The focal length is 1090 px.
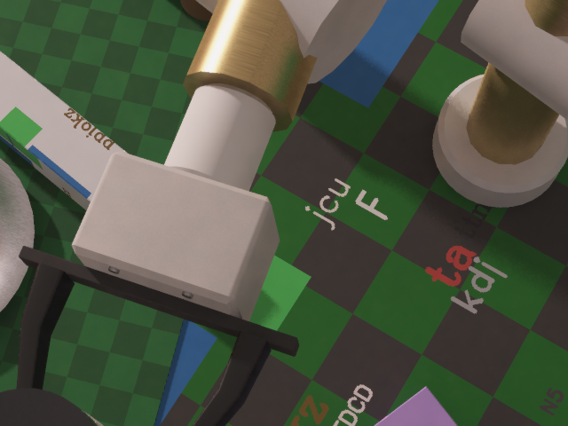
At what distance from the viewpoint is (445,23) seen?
2.724ft

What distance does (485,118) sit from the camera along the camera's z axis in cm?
71.4

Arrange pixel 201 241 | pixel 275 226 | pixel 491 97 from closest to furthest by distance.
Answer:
pixel 201 241 → pixel 275 226 → pixel 491 97

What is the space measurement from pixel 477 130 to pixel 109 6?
29.9cm

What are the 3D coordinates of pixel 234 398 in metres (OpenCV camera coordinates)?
(-0.020, 0.077, 0.450)

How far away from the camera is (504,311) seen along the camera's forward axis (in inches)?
29.52

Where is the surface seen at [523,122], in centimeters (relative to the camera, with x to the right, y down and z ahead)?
(15.1, -5.7, 68.9)

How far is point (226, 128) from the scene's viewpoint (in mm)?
481

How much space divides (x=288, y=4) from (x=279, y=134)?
30.6cm

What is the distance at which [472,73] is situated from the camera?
81.5 centimetres

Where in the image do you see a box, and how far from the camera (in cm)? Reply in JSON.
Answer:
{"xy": [33, 122], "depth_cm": 75.4}

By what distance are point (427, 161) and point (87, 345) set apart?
27.4 cm

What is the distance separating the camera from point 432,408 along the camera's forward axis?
0.689 m

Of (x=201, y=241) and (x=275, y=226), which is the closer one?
(x=201, y=241)

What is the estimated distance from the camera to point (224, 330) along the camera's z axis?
1.538 feet

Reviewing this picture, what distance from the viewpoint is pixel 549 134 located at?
75.9 centimetres

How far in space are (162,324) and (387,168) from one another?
0.196 meters
